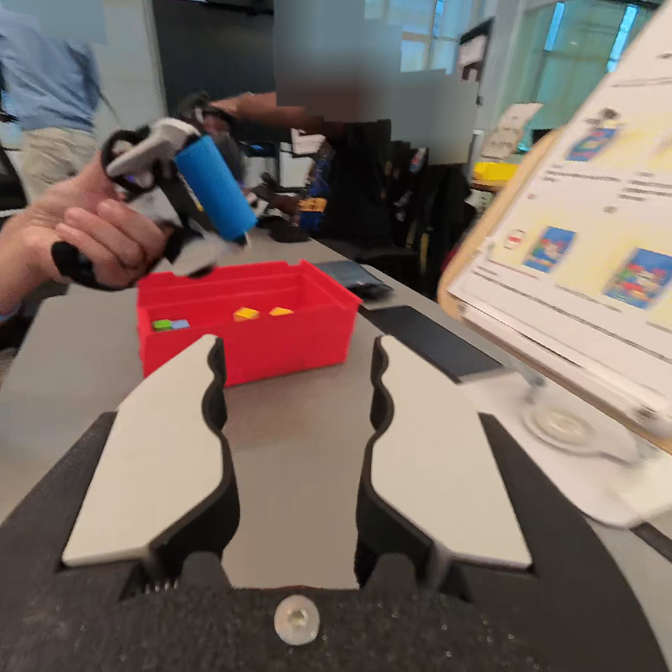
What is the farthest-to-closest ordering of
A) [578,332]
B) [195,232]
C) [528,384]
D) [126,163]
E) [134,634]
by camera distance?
[528,384] → [578,332] → [195,232] → [126,163] → [134,634]

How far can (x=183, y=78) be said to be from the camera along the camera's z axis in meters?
3.246

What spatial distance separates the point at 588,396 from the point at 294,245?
1.067 m

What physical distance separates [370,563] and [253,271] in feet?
1.605

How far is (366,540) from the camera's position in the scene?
0.243 ft

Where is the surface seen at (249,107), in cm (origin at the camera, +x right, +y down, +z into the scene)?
(-32.8, -82.2, 138.9)

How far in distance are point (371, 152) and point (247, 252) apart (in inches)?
25.51

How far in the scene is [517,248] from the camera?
0.426m

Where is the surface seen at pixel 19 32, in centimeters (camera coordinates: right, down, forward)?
(-149.0, -141.1, 170.7)

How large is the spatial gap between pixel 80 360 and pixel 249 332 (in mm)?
284

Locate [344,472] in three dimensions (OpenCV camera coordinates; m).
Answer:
(0.007, 0.144, 0.372)

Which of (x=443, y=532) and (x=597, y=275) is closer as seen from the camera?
(x=443, y=532)

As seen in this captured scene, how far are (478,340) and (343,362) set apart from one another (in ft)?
0.836

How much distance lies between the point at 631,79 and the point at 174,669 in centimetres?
55.3

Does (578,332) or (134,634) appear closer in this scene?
(134,634)

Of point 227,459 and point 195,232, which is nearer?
point 227,459

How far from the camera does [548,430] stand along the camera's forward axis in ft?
1.456

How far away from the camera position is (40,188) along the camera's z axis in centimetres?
199.3

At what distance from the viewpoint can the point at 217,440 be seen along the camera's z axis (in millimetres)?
78

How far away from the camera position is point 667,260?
32.2 cm

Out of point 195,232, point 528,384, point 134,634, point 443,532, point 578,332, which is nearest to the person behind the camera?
point 134,634

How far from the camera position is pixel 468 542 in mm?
62

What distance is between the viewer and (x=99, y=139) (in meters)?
3.912
